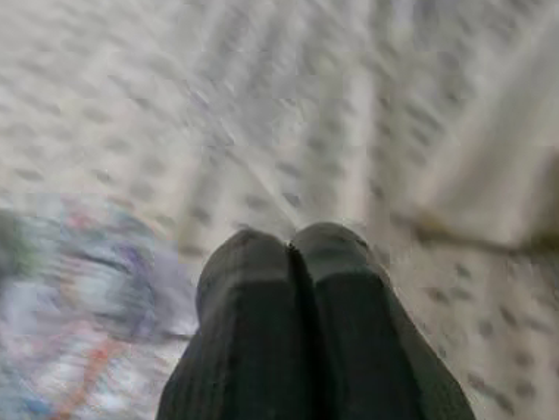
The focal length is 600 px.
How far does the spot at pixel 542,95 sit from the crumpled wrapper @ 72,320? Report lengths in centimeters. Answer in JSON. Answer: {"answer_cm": 18.2}
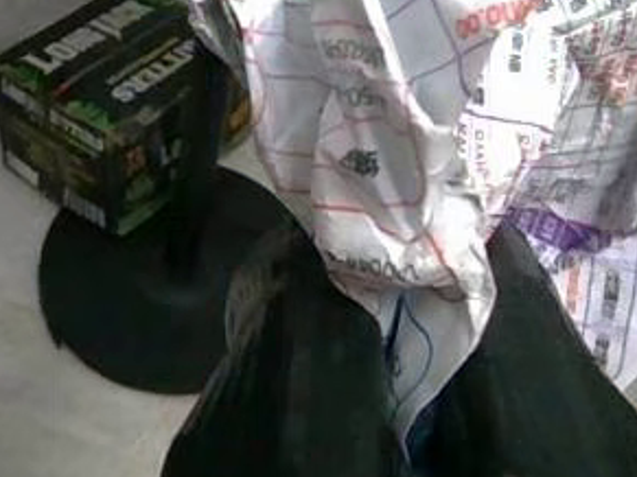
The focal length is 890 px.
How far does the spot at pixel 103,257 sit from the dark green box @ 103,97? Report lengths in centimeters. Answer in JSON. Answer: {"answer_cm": 16.6}
